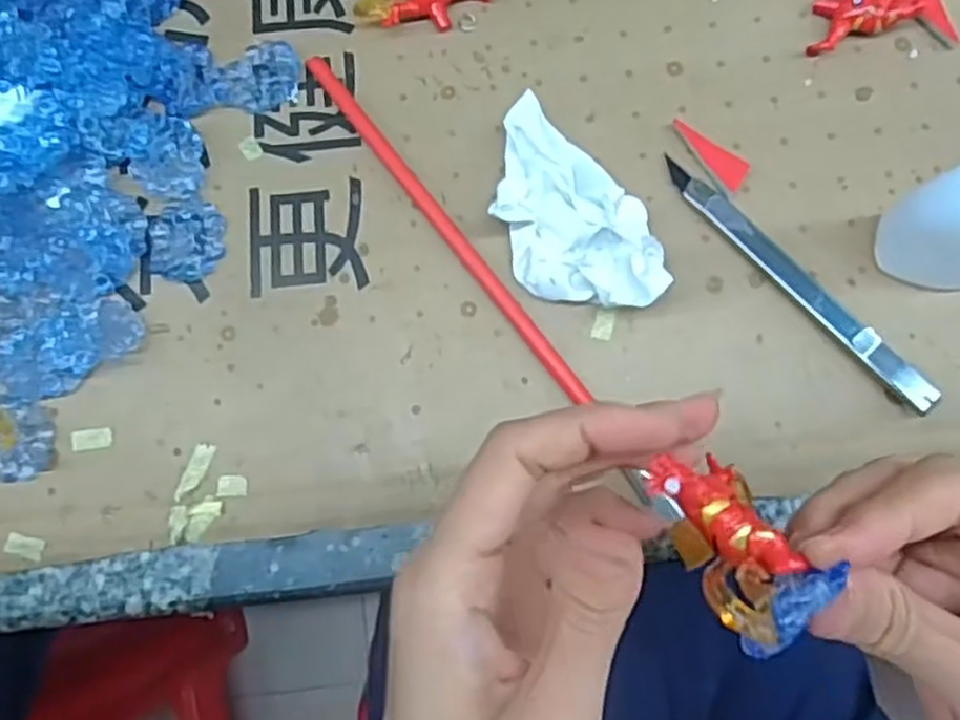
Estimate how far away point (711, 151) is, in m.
0.348
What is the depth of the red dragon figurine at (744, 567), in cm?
20.0
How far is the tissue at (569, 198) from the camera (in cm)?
32.7
